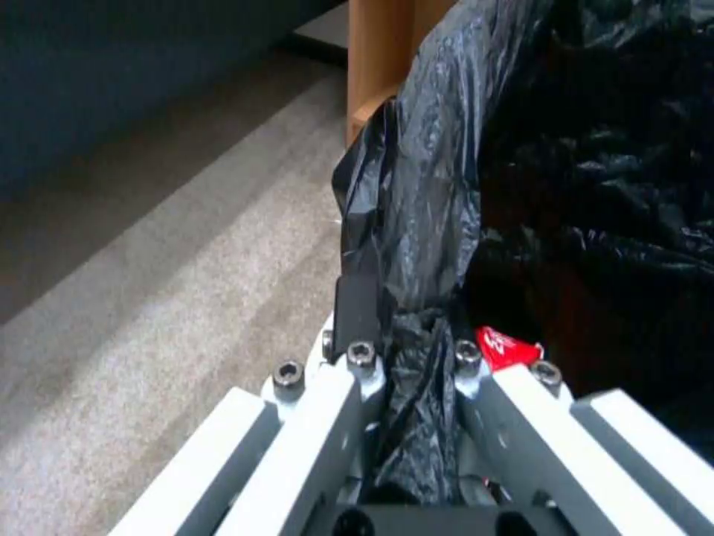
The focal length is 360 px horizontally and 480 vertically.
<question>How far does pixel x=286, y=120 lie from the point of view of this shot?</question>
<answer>89.0 cm</answer>
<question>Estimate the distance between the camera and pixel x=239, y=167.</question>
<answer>77.0 cm</answer>
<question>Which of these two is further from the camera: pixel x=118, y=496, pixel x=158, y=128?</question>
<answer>pixel x=158, y=128</answer>
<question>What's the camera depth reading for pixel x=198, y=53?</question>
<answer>53.8 cm</answer>
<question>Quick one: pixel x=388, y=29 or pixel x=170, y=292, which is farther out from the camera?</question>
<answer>pixel x=388, y=29</answer>
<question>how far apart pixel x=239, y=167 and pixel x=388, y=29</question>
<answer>39.2 cm</answer>
